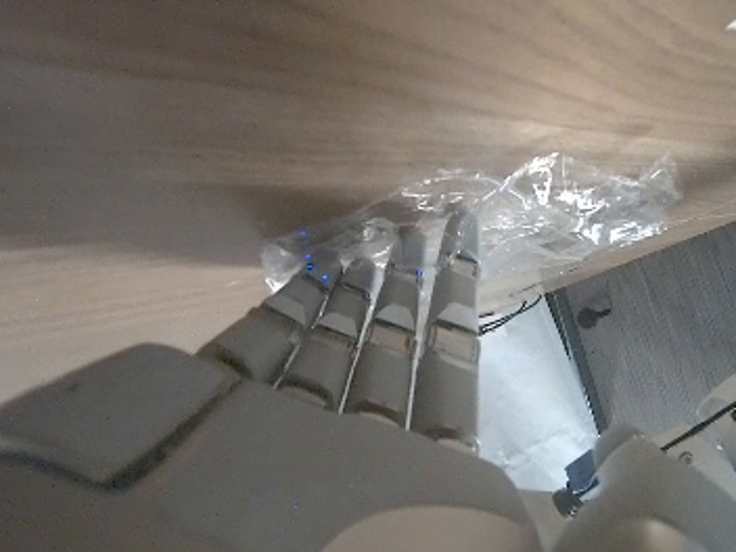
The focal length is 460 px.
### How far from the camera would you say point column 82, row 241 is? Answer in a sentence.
Point column 82, row 241 sits 0.12 metres from the camera.

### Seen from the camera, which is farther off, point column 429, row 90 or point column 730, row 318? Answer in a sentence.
Of the two, point column 429, row 90 and point column 730, row 318, the farther is point column 730, row 318.

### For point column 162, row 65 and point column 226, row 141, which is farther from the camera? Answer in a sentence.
Ranking point column 162, row 65 and point column 226, row 141 by depth, the farther comes out as point column 226, row 141.

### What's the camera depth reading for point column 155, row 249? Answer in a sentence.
The image puts point column 155, row 249 at a depth of 0.14 metres.

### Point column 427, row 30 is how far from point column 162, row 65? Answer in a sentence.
The distance of point column 162, row 65 from point column 427, row 30 is about 0.04 metres.

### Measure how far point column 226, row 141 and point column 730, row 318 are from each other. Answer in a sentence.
The distance separating point column 226, row 141 and point column 730, row 318 is roughly 2.00 metres.

